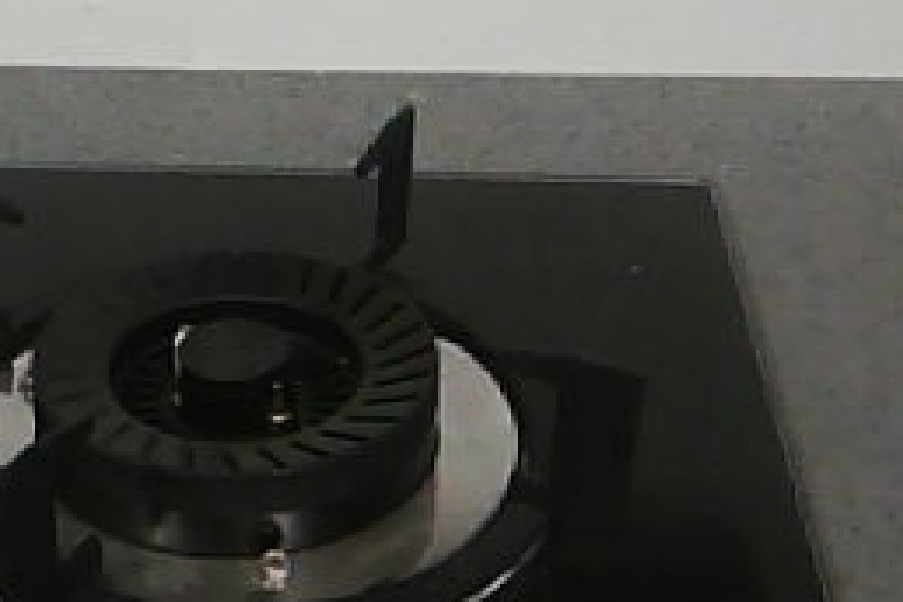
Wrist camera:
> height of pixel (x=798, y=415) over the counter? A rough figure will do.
About 0 inches.
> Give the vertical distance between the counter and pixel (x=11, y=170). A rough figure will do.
About 0 inches.
